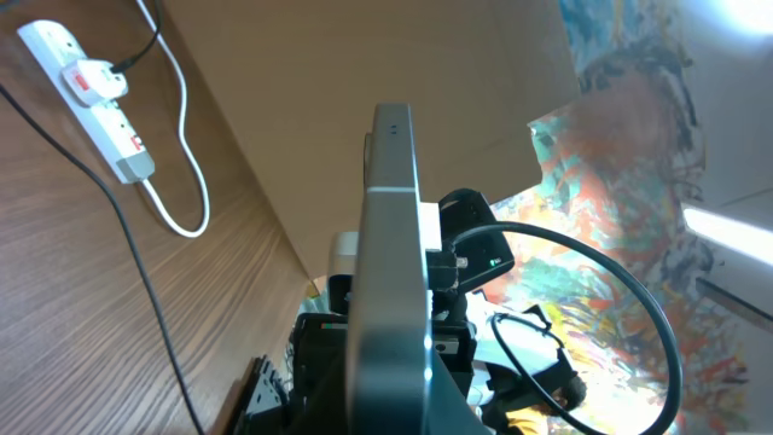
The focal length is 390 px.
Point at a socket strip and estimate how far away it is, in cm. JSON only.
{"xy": [50, 40], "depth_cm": 44.8}
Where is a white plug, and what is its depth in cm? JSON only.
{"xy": [98, 85], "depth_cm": 45.6}
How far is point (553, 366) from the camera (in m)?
0.452
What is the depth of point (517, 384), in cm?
47.0
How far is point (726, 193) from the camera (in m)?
2.440
